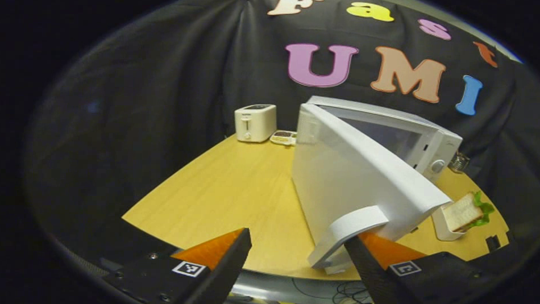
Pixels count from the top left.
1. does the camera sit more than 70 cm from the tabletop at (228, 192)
no
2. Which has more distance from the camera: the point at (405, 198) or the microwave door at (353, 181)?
the microwave door at (353, 181)
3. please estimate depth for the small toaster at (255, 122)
approx. 65.4 cm
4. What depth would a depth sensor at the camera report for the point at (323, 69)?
approx. 68.5 cm
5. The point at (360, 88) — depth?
approx. 65.9 cm
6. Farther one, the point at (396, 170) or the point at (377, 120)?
the point at (377, 120)
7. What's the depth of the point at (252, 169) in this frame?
approx. 51.7 cm
